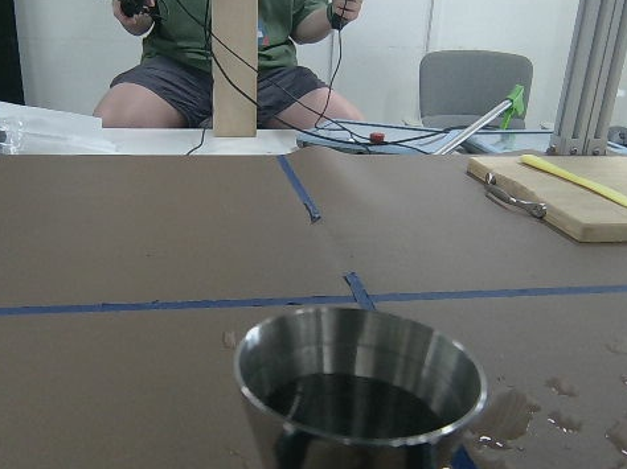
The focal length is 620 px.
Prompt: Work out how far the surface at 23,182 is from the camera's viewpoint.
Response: 24.0 in

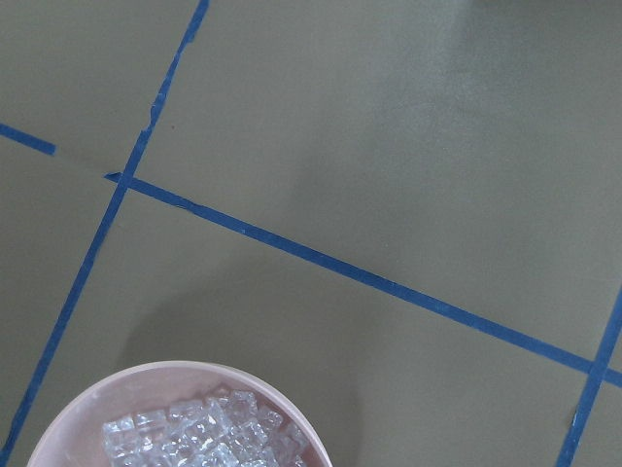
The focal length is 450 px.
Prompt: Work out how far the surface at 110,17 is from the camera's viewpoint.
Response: 15.9 in

